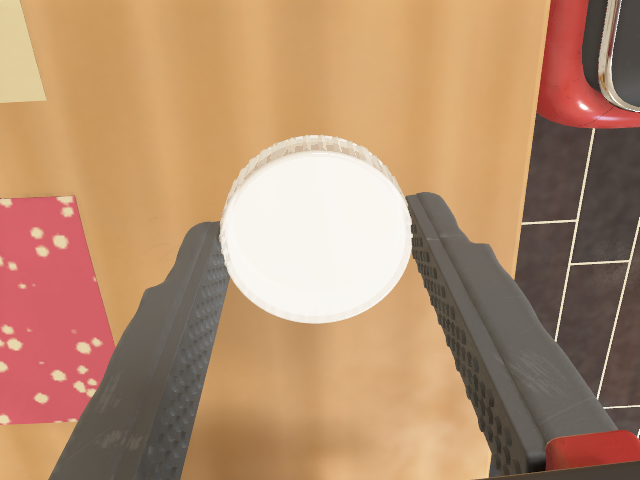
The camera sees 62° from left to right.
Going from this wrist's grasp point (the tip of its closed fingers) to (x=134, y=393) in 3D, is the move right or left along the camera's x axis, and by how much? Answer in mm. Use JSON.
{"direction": "left", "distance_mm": 33}

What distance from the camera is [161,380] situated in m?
0.10

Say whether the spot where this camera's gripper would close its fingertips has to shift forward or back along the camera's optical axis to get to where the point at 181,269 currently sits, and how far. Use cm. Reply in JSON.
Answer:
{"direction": "back", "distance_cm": 3.1}

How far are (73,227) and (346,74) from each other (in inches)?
6.66

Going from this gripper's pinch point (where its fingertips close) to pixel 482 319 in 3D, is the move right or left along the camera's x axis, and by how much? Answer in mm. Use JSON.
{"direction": "right", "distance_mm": 32}

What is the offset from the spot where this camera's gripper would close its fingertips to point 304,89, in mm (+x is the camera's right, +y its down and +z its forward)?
(-7, -72, 94)

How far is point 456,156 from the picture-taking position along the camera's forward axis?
0.916 ft

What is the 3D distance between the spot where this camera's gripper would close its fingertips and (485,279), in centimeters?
6.7

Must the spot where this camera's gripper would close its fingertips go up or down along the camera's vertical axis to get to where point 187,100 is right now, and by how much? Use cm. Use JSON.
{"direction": "up", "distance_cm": 6.7}

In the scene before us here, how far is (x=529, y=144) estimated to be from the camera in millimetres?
278

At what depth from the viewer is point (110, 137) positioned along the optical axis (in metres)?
0.27

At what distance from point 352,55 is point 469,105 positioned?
65mm

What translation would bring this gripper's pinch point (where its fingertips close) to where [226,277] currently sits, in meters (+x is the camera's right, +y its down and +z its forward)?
(-0.027, 0.014, -0.008)

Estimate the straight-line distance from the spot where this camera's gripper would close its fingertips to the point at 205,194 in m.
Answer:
0.13

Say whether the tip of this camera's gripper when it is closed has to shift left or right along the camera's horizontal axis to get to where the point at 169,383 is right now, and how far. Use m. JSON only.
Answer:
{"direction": "left", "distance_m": 0.027}

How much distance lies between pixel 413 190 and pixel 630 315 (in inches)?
52.90

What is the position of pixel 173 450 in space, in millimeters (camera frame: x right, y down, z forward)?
(-27, 39, 97)

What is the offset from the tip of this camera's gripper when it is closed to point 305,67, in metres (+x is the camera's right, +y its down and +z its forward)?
(-0.006, -0.081, 0.089)

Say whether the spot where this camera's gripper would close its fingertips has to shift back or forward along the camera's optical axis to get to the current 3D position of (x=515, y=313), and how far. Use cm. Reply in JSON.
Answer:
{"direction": "back", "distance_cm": 6.6}

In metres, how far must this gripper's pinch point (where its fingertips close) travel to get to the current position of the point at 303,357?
0.18
